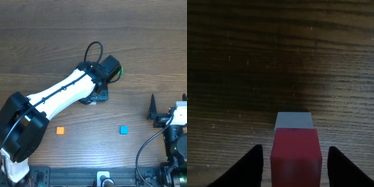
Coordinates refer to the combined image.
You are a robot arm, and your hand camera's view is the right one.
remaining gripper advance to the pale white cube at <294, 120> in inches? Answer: 1 inch
